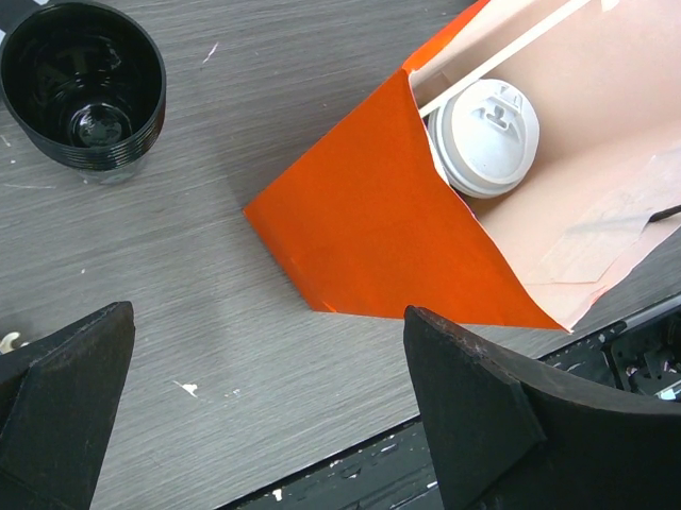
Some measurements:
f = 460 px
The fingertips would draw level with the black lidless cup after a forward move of 214 mm.
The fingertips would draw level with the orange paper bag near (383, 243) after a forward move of 70 mm.
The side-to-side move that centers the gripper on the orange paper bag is 56 mm to the right.
